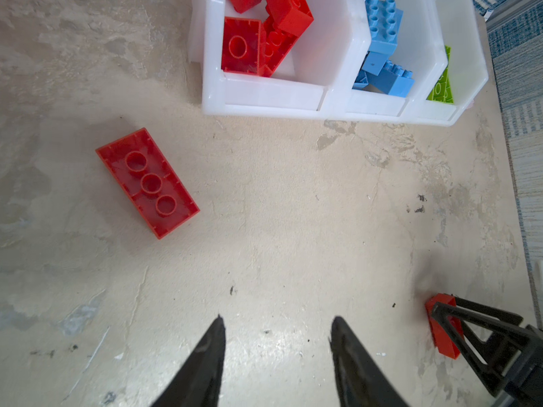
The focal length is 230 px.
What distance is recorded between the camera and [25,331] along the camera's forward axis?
0.450 feet

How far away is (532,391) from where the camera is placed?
0.20 meters

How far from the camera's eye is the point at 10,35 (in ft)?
0.48

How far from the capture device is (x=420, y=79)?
0.24m

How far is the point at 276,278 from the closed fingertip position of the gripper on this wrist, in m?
0.12

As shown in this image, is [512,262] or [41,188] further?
[512,262]

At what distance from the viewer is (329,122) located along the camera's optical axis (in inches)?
10.15

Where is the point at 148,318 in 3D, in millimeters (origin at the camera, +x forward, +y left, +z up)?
(164, 86, -75)

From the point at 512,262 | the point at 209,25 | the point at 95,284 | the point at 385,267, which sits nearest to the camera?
the point at 209,25

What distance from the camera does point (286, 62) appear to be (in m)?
0.24

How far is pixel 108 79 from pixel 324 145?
199mm

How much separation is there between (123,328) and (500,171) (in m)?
0.67

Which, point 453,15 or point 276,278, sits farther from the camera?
point 453,15

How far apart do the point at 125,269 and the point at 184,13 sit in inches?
7.94

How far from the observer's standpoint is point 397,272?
0.29 meters

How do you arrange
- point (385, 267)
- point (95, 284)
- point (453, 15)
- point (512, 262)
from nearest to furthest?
point (95, 284), point (385, 267), point (453, 15), point (512, 262)

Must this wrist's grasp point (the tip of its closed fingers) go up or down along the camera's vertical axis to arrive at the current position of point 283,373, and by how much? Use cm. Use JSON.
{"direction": "down", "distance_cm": 9.2}

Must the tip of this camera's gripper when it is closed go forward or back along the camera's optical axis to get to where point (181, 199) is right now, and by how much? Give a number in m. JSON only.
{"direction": "forward", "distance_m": 0.066}

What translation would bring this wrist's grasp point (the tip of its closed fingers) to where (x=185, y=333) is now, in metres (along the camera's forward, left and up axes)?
(0.078, 0.066, -0.042)

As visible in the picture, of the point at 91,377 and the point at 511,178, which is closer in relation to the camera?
the point at 91,377

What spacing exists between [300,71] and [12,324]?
0.28m

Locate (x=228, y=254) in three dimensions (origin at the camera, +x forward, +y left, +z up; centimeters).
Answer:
(19.3, 3.6, -3.9)

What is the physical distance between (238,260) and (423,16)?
30.1 cm

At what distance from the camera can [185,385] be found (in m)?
0.06

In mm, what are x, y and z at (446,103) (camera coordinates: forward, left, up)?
(296, -236, 126)

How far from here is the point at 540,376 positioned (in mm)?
202

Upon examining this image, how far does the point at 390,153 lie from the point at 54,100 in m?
0.34
